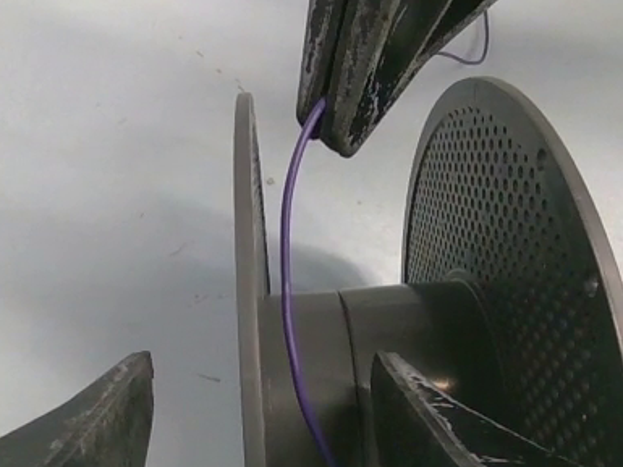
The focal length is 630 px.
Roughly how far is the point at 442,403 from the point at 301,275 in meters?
0.21

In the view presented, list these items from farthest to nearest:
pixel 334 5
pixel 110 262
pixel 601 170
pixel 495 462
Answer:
pixel 601 170 > pixel 110 262 > pixel 334 5 > pixel 495 462

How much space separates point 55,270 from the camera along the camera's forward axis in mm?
313

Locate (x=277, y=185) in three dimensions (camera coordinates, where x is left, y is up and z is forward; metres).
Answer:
(0.018, 0.026, 0.333)

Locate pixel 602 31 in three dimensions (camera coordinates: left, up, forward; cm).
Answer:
(-16.0, 11.1, 37.0)

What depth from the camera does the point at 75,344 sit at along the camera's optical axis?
0.988 ft

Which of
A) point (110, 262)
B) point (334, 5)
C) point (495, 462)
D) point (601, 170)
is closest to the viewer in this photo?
point (495, 462)

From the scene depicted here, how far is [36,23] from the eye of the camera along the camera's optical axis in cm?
36.0

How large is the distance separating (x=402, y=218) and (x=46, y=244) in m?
0.18

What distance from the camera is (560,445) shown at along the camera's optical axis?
0.14 m

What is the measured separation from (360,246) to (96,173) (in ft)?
0.47

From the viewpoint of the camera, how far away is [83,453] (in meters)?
0.09

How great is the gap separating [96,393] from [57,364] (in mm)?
207

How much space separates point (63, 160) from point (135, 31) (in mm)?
86

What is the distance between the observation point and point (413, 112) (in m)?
0.35

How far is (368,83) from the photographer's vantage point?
138 millimetres

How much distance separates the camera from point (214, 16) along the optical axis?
1.198 ft

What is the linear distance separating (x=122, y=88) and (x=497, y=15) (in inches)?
8.37

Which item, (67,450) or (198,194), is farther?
(198,194)

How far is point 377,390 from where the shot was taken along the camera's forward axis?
14.2 centimetres

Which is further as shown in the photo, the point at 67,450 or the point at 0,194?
the point at 0,194

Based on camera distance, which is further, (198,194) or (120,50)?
(120,50)

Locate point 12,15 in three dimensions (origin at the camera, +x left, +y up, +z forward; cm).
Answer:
(17.2, 12.5, 36.2)
